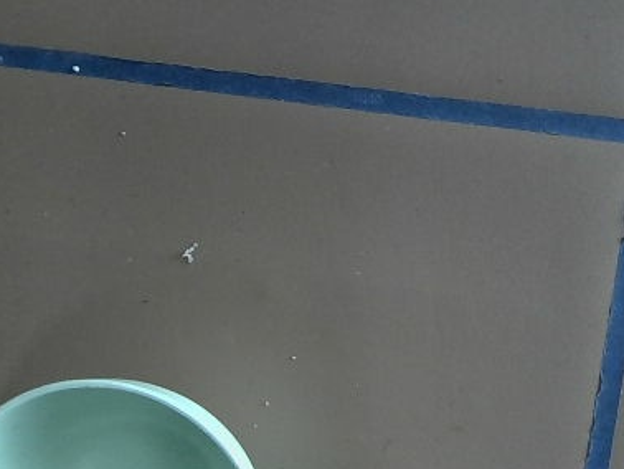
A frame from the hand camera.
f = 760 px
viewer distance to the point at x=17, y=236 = 35.9 cm
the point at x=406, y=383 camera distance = 33.7 cm
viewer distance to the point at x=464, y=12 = 32.7 cm
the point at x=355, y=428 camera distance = 34.1 cm
